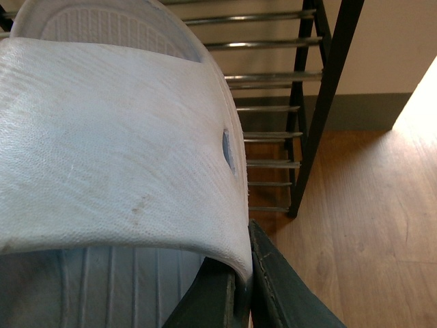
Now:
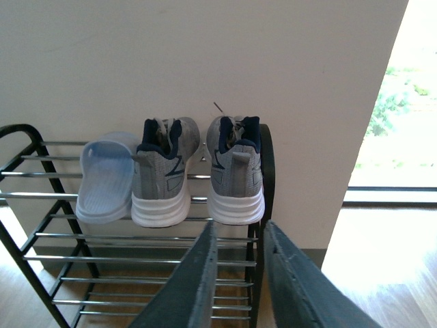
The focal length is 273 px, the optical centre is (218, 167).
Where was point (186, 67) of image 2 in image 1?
out of view
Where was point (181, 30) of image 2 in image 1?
out of view
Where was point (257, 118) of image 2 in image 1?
out of view
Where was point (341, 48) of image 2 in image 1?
out of view
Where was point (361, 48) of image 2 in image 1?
out of view
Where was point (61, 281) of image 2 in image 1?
hidden
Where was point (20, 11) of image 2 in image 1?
out of view
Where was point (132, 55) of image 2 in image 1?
out of view
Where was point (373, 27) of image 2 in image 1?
out of view
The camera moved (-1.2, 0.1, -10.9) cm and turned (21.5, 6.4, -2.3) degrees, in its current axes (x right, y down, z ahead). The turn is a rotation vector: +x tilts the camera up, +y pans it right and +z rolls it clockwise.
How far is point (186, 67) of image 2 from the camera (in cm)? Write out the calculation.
Match in image 1: out of view, so can't triangulate
Depth ≈ 51.4 cm
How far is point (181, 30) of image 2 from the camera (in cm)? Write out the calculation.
Match in image 1: out of view, so can't triangulate
Depth ≈ 47.9 cm
